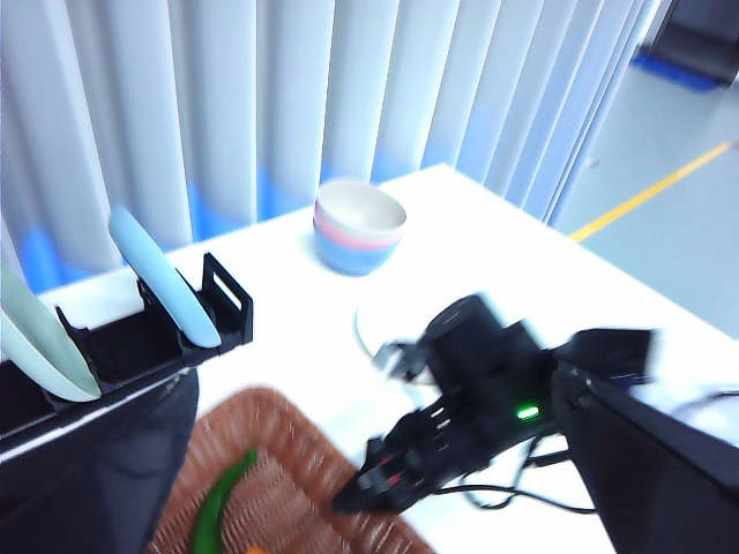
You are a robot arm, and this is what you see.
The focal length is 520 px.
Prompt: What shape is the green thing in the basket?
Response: It is long, slim and slightly curved.

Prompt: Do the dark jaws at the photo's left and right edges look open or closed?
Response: They look open.

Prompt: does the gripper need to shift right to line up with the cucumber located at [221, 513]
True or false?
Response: False

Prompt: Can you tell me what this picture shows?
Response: A white table holds a brown basket with a green item in it, a black rack of pastel dishes and some stacked bowls, with a dark robot arm reaching over the basket.

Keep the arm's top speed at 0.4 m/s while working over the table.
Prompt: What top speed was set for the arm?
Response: 0.4 m/s

